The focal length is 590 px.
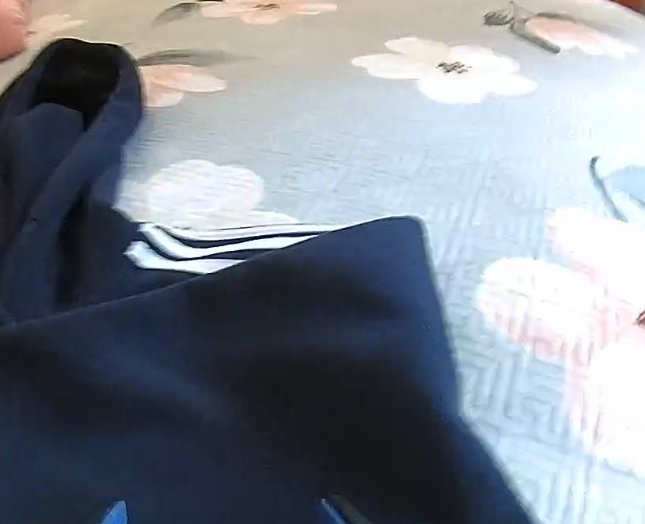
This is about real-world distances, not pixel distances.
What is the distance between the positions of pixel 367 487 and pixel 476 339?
0.120 meters

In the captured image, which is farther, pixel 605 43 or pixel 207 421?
pixel 605 43

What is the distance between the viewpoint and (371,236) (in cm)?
32.6

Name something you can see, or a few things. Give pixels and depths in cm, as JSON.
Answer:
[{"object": "hoodie", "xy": [24, 225], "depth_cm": 32.6}, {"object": "pale bedspread", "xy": [571, 146], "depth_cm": 47.5}]

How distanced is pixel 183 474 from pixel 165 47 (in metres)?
0.605

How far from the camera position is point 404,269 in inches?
12.19

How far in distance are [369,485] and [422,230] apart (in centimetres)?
16.9

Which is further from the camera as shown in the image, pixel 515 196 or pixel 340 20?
pixel 340 20

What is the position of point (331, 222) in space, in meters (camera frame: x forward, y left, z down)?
(0.381, -0.006, -0.025)

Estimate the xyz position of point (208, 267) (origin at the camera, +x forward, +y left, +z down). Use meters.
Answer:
(0.321, 0.062, 0.002)

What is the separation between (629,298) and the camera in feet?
1.087

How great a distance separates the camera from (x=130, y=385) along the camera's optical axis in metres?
0.253

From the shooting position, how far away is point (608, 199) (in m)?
0.413

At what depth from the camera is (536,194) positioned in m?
0.411

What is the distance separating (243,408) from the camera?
0.801 ft

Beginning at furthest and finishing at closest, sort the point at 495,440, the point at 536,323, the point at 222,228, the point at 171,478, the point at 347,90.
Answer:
the point at 347,90
the point at 222,228
the point at 536,323
the point at 495,440
the point at 171,478

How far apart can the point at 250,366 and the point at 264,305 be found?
1.50 inches

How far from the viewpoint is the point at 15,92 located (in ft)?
1.436
